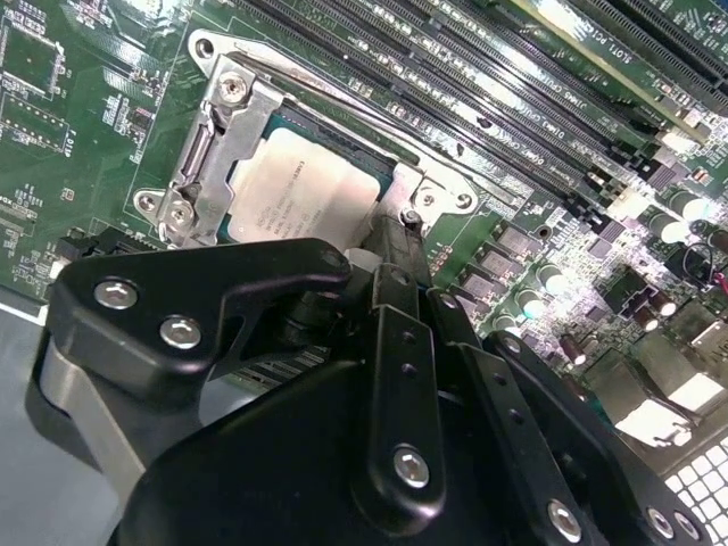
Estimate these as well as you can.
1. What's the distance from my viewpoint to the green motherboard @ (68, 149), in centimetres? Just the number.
15.0
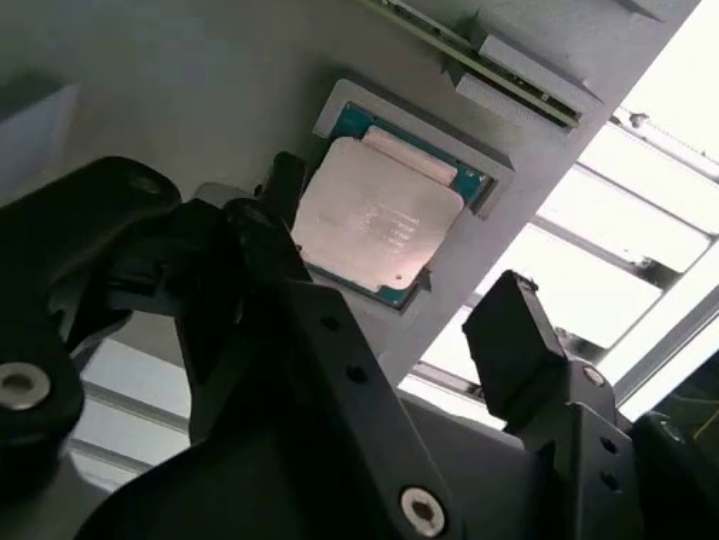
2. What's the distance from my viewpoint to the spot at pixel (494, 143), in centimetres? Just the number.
16.8
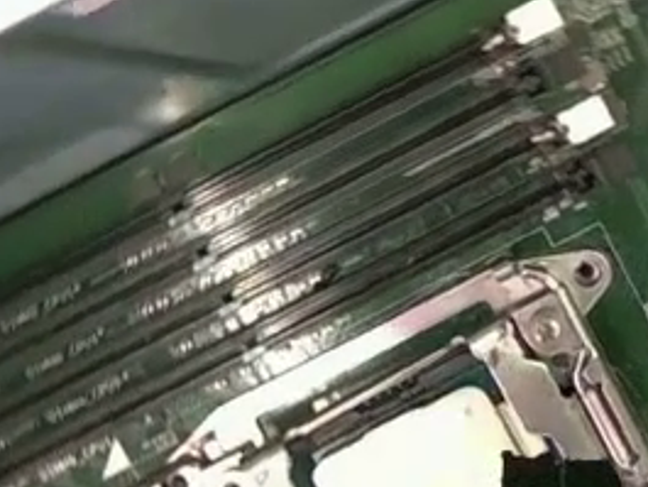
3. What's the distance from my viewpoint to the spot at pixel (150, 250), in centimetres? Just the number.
20.6
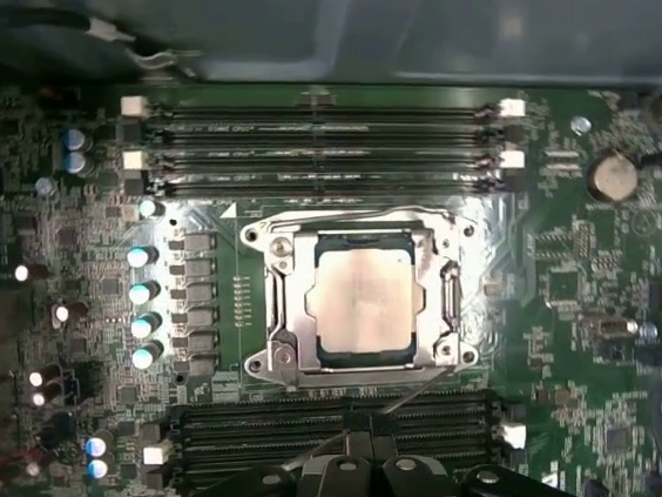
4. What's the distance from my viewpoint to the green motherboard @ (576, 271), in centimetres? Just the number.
21.1
